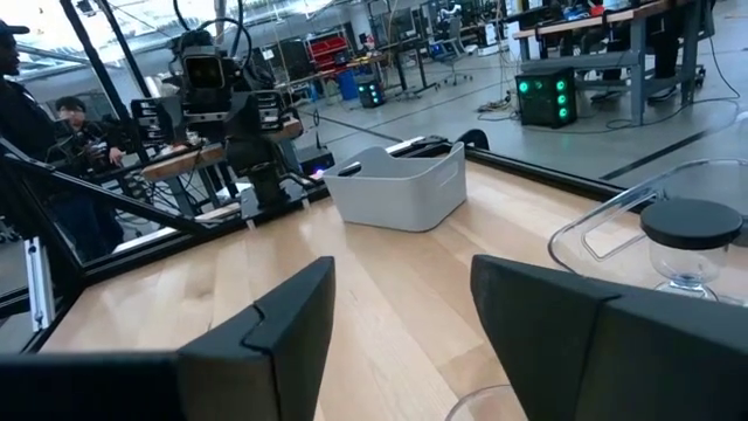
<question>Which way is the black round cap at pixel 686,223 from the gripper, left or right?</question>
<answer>Right.</answer>
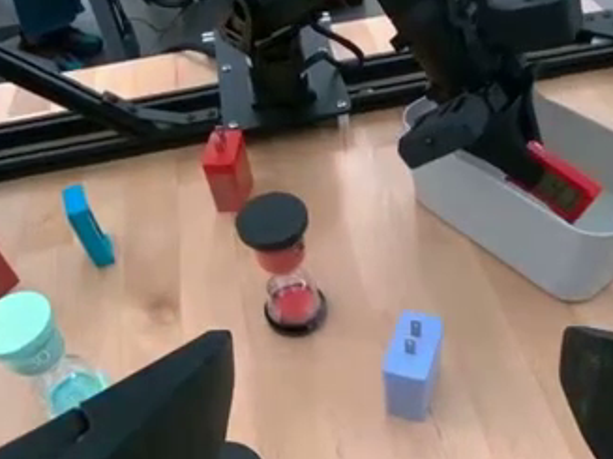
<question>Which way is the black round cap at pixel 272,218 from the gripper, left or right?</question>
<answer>Left.</answer>
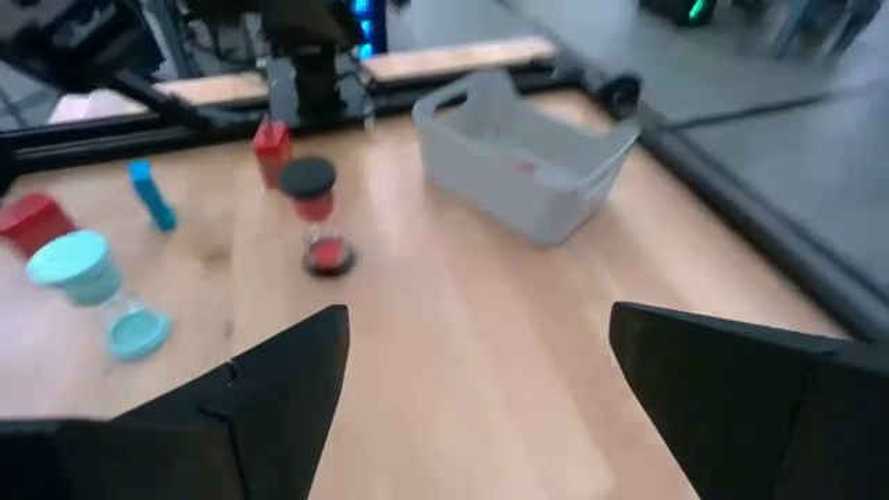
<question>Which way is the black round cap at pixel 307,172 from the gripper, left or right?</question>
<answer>Left.</answer>
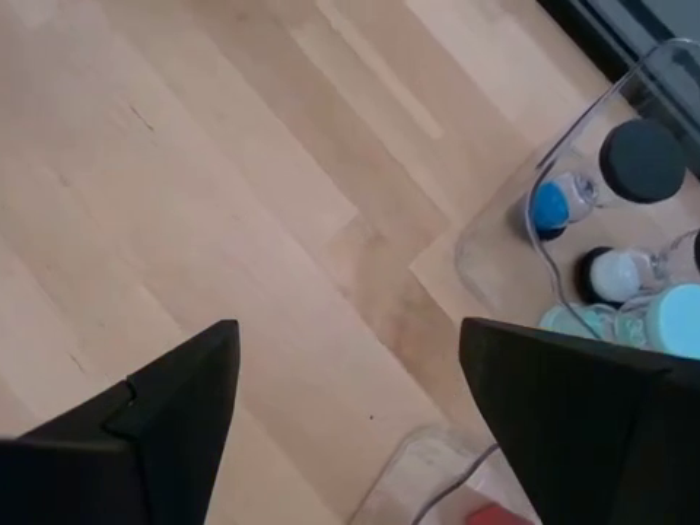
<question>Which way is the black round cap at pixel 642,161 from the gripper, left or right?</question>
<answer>Right.</answer>
